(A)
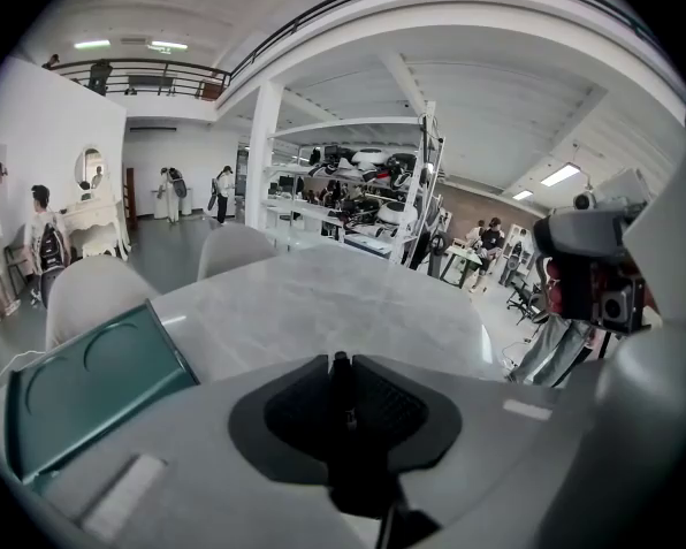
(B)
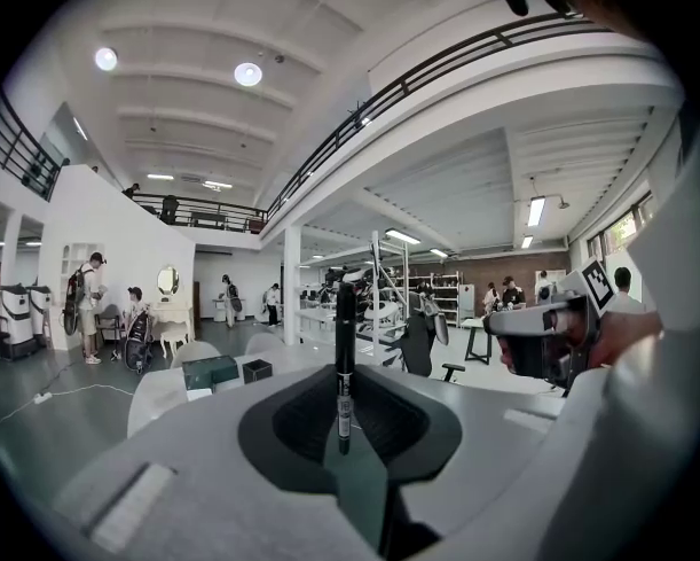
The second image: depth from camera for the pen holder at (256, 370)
573 mm
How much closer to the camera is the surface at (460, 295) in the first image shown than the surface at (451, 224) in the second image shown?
3200 mm
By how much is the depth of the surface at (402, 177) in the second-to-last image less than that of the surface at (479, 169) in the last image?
720 mm
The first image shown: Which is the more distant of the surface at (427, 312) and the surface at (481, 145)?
the surface at (481, 145)
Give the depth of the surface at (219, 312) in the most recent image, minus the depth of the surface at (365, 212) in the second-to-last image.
3415 mm
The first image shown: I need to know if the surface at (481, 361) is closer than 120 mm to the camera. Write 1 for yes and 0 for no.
0
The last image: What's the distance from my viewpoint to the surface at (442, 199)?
2743 mm
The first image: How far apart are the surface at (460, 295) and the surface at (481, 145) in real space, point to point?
3985 mm
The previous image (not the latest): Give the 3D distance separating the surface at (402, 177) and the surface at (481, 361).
1168 mm
